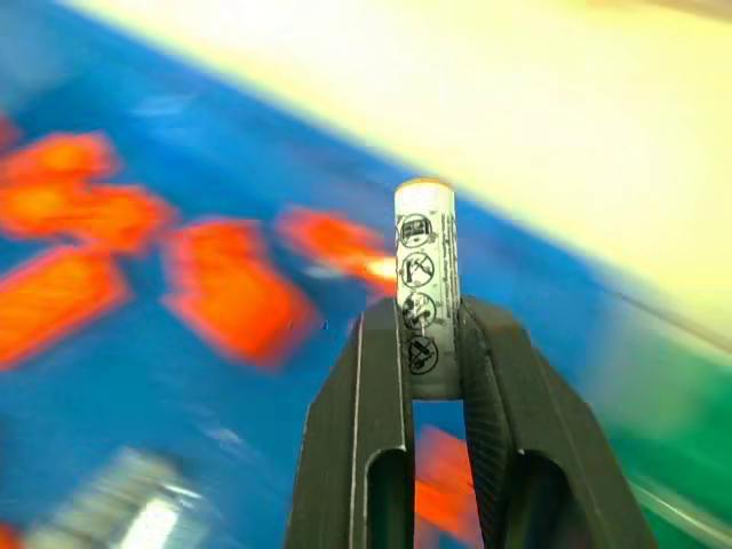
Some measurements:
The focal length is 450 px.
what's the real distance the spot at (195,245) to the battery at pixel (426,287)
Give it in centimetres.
Best guess: 14.2 centimetres.
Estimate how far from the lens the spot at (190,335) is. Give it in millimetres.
That's 185 millimetres.
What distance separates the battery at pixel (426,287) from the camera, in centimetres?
Roughly 9.4 centimetres from the viewpoint.
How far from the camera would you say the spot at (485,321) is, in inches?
Looks like 3.1 inches.
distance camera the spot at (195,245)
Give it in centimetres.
Roughly 20.4 centimetres.
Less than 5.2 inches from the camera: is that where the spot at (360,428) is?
Yes
